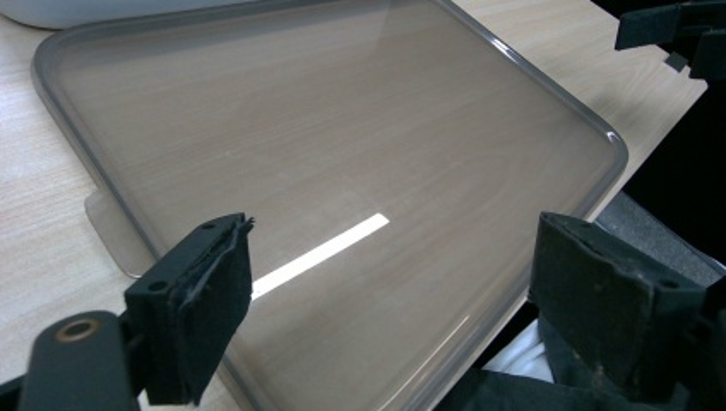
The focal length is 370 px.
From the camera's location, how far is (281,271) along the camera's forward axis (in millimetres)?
153

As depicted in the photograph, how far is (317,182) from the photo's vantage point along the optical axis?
0.607 feet

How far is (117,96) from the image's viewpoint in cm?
17.8

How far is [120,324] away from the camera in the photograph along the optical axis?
0.063 metres

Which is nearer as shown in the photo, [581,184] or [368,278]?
[368,278]

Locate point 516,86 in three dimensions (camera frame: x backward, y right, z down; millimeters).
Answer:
(-305, 126, -98)

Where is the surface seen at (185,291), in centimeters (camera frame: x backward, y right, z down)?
(-6.6, -3.2, 1.5)

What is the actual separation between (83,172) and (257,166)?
0.070 m

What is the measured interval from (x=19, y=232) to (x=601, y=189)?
316mm

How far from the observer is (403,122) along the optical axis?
23.3cm

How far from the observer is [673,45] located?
0.273 meters

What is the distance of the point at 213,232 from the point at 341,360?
81 millimetres

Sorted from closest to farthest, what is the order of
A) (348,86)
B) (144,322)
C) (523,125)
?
(144,322) < (348,86) < (523,125)

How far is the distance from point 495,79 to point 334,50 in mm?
135

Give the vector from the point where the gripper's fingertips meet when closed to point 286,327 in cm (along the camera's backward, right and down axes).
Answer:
(-2.8, -3.9, 3.9)

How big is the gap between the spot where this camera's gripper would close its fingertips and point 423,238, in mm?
75

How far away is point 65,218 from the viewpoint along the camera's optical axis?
140mm

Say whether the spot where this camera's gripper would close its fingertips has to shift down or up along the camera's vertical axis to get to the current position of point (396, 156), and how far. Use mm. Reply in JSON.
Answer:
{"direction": "up", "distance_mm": 36}

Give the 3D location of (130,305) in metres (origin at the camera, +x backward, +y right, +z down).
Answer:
(-0.062, -0.039, 0.017)

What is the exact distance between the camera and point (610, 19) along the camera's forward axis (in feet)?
1.614

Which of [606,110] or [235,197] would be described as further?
[606,110]

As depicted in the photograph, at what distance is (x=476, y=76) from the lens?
0.294 m

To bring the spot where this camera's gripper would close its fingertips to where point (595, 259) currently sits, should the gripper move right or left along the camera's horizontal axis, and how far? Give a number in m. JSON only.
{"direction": "right", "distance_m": 0.036}

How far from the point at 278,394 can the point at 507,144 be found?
20.9cm

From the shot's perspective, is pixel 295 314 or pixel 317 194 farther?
pixel 317 194

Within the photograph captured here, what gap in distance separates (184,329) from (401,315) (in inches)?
4.26

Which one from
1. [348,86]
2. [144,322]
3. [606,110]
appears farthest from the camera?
[606,110]
